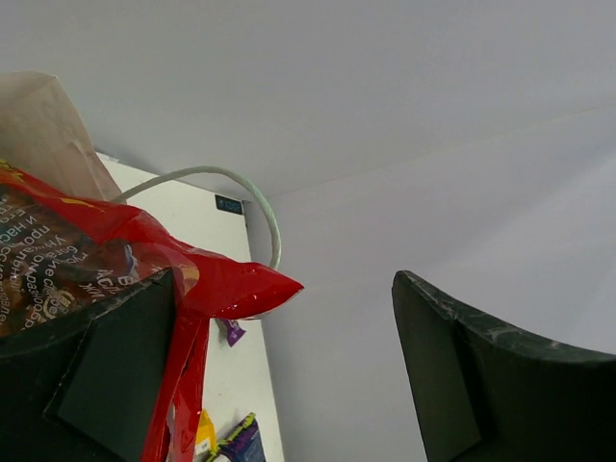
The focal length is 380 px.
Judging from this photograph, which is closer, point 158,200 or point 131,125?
point 131,125

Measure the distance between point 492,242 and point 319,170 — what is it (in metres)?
0.385

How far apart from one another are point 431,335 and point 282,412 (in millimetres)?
897

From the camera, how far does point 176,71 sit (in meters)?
0.414

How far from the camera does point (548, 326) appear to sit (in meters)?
0.711

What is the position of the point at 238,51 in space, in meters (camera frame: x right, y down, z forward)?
(-0.067, -0.195, 0.400)

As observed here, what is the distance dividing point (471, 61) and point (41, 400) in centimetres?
58.2

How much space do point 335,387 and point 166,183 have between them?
57.7 cm

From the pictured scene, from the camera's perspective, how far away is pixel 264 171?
76.6cm

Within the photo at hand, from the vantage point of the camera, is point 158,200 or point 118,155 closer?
point 118,155

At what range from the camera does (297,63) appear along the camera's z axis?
442 millimetres

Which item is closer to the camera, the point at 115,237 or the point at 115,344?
the point at 115,344

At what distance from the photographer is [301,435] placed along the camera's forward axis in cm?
88.4

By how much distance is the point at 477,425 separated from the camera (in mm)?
78

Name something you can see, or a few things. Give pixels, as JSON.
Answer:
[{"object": "thin handle", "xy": [259, 197]}]

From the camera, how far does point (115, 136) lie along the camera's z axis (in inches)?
20.49

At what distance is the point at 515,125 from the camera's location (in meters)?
0.746

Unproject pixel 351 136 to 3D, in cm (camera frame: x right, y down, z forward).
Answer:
(9.1, -17.6, 67.5)
